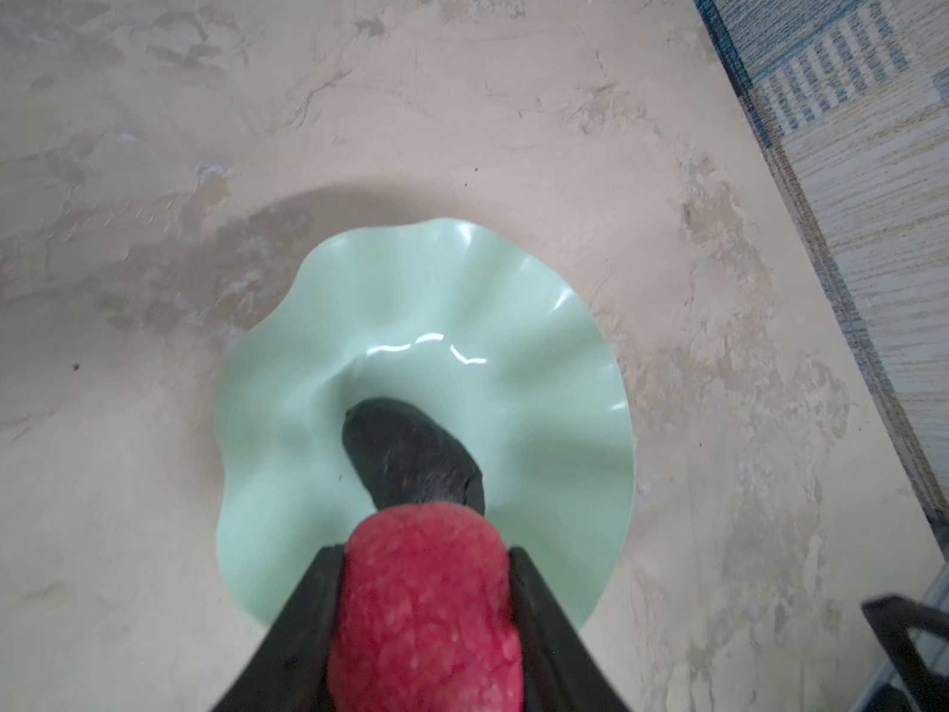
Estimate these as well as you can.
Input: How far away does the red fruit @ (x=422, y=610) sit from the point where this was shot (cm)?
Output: 7.6 centimeters
